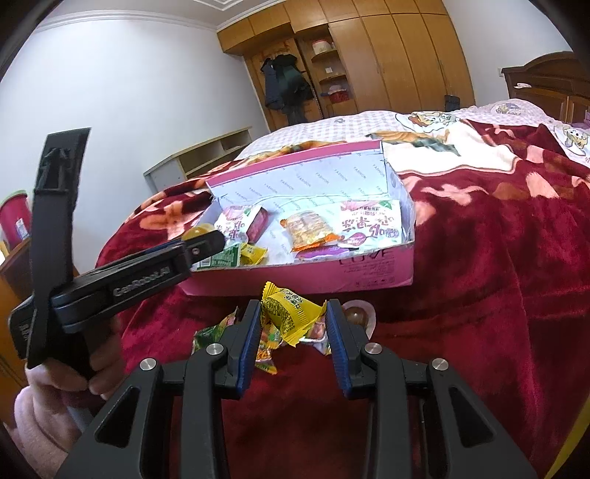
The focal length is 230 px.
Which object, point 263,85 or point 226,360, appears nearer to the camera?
point 226,360

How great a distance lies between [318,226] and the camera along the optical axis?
240 millimetres

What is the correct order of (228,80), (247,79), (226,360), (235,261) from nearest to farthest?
(226,360)
(235,261)
(228,80)
(247,79)

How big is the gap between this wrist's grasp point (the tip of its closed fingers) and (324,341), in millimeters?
66

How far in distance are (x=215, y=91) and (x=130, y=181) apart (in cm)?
162.3

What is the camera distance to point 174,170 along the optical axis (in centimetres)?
132.8

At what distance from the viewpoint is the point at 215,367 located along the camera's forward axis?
0.230 ft

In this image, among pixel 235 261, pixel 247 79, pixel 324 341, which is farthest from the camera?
pixel 247 79

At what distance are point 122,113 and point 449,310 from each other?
2.05 meters

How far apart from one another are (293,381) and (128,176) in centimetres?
174.3

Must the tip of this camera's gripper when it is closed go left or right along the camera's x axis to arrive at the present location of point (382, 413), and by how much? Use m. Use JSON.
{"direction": "right", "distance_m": 0.024}

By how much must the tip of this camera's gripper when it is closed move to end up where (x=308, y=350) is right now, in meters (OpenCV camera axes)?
(0.009, 0.052, 0.051)

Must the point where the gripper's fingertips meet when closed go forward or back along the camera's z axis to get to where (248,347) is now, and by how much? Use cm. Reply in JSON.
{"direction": "back", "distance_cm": 4.5}

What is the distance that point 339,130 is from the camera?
33.48 inches

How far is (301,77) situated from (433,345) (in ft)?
11.13

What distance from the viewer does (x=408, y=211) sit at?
20.5 cm

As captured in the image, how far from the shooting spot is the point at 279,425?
12.9 cm

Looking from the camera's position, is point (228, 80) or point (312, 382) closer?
point (312, 382)

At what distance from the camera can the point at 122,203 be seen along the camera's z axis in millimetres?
1215

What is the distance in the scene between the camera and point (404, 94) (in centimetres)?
201.4

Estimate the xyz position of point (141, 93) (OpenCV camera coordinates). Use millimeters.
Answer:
(-1299, -1298, 1237)

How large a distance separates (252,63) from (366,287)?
390.5 cm

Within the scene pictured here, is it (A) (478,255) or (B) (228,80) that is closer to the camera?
(A) (478,255)

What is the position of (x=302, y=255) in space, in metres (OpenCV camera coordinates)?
(0.007, 0.008, 0.226)

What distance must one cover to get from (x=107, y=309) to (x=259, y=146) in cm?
108.4

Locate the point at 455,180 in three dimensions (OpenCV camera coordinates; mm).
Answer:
(256, -108, 286)

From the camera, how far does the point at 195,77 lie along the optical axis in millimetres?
1787
